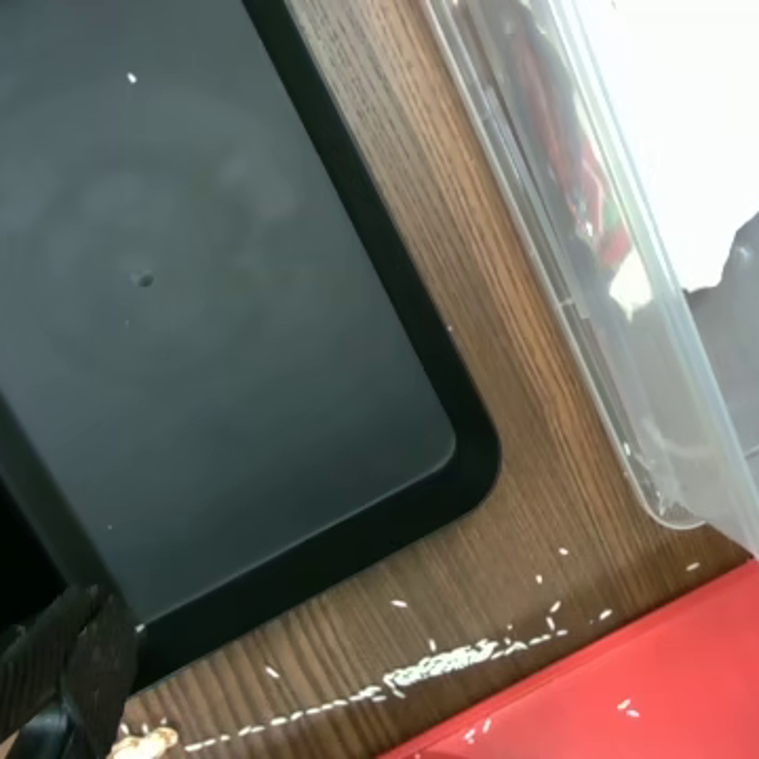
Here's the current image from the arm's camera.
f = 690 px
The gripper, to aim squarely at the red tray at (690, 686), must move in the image down.
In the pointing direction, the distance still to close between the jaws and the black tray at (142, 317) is 7.1 inches.
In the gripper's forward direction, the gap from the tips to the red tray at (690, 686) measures 6.2 inches.
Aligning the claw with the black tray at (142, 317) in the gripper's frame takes 4.9 inches left and 0.9 inches down.
